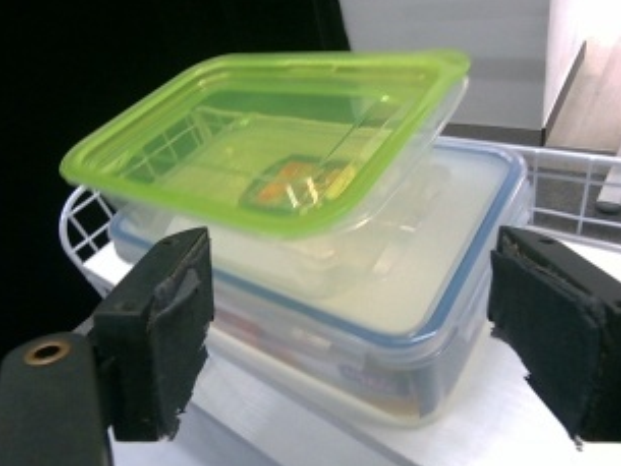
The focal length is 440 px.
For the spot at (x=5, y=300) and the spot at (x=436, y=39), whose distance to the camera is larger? spot at (x=436, y=39)
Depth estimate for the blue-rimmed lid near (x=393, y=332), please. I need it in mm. 148
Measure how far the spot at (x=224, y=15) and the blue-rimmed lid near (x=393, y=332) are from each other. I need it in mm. 1324
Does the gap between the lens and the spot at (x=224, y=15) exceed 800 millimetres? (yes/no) yes
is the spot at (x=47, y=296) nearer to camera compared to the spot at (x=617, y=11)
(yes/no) yes
